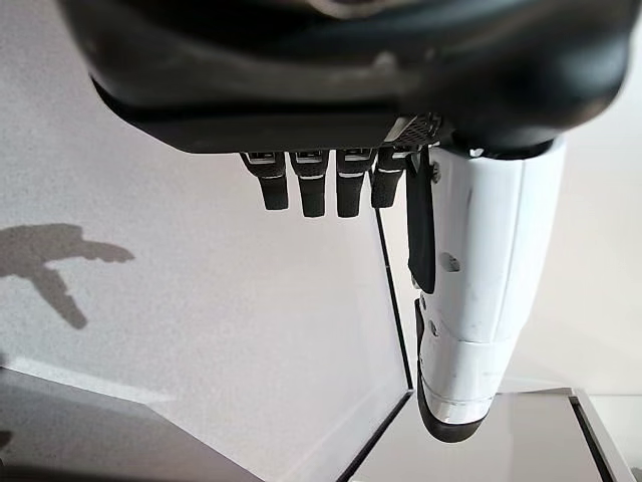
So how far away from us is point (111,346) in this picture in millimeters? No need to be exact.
480 millimetres

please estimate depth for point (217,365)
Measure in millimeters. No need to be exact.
630 millimetres

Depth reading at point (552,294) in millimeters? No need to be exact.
1092 millimetres

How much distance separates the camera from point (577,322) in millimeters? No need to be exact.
1070 millimetres

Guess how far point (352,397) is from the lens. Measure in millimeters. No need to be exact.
1005 millimetres

